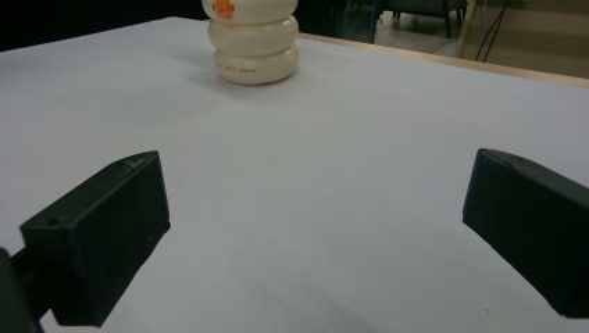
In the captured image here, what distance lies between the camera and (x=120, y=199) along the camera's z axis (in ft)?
0.226

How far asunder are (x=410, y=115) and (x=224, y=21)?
0.207 metres

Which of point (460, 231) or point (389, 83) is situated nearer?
point (460, 231)

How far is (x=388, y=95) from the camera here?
12.49 inches

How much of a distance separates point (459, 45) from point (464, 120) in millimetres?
1370

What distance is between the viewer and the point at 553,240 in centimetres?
5.8

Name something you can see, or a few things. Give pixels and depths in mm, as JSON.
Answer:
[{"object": "cup", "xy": [254, 42], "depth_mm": 314}]

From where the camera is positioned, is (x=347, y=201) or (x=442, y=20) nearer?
(x=347, y=201)

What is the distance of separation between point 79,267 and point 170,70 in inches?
15.43

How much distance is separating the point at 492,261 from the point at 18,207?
0.947ft

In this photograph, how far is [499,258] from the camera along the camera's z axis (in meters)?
0.155

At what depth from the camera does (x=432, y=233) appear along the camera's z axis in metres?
0.169

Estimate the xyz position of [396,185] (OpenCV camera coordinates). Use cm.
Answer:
(6.9, 1.3, 20.4)

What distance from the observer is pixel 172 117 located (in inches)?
11.50

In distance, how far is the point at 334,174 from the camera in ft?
0.707

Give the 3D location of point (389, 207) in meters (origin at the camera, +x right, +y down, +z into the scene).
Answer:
(0.060, 0.026, 0.188)

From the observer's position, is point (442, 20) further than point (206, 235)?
Yes

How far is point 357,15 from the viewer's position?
206.3 centimetres
